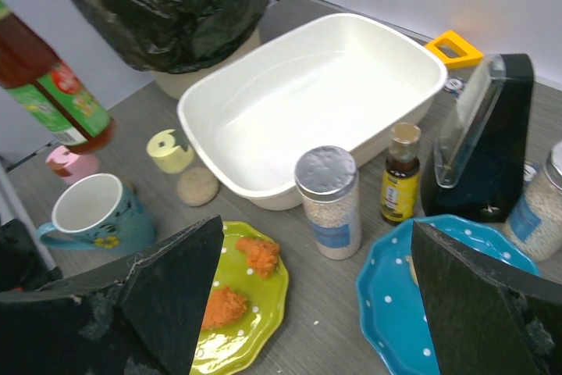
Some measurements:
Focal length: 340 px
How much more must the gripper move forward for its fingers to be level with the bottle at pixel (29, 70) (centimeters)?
Approx. 16.2 centimeters.
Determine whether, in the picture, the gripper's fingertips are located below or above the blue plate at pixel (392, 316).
The gripper's fingertips appear above the blue plate at pixel (392, 316) in the picture.
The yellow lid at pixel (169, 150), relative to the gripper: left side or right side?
My answer: left.
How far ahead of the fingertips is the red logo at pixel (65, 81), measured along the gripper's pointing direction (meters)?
Around 0.177 meters forward.
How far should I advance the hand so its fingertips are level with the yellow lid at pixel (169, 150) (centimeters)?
Roughly 21.6 centimeters ahead of the tips.
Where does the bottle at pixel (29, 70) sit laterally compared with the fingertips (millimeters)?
233 millimeters to the left, more or less.
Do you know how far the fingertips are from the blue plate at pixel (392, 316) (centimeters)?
Around 25.8 centimeters, I'd say.
